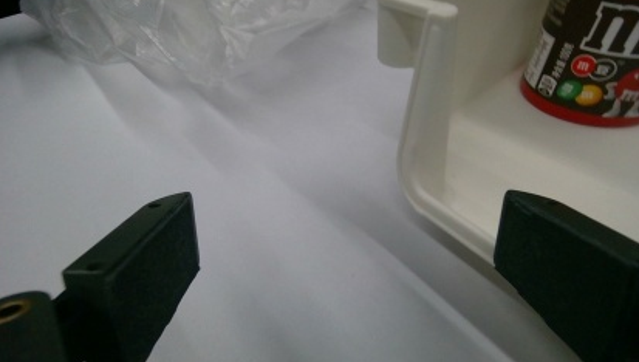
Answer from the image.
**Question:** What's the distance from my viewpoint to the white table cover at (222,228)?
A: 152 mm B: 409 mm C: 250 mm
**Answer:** A: 152 mm

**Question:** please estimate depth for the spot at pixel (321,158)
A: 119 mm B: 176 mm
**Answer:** B: 176 mm

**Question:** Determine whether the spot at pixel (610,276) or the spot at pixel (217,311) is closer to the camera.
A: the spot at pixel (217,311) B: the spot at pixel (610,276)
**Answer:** B: the spot at pixel (610,276)

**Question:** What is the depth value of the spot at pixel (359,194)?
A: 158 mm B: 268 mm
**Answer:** A: 158 mm

